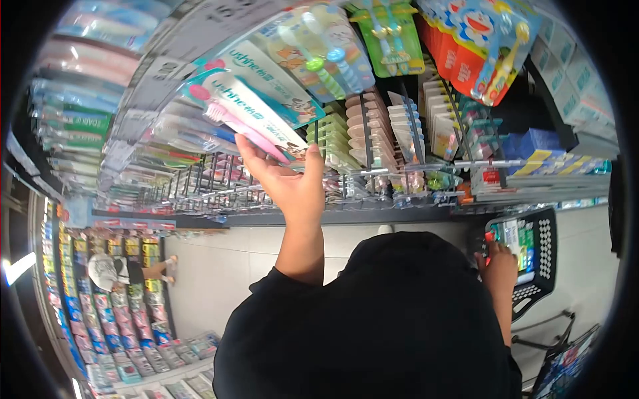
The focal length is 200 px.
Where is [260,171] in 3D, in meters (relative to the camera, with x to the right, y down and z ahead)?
(-0.060, -0.040, 0.227)

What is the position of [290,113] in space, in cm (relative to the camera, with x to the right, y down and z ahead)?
(-3.5, -14.1, 28.7)

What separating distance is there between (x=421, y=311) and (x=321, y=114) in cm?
40.3

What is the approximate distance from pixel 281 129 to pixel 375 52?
185mm

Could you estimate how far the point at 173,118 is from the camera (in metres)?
0.22

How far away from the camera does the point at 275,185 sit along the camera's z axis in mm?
229

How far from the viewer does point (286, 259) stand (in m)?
0.29

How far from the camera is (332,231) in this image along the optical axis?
1.26 m

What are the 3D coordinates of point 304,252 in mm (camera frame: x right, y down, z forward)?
(-13, 64, 276)

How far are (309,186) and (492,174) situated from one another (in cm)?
49.3

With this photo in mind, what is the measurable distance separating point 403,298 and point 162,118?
0.49m

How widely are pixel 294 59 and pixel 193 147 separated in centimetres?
32.6

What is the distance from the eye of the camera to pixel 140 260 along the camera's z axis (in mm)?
2109

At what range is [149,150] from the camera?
339mm

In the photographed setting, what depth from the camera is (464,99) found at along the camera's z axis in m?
0.27

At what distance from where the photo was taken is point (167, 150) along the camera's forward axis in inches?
14.80

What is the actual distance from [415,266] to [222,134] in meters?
0.41

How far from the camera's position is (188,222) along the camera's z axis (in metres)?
1.55
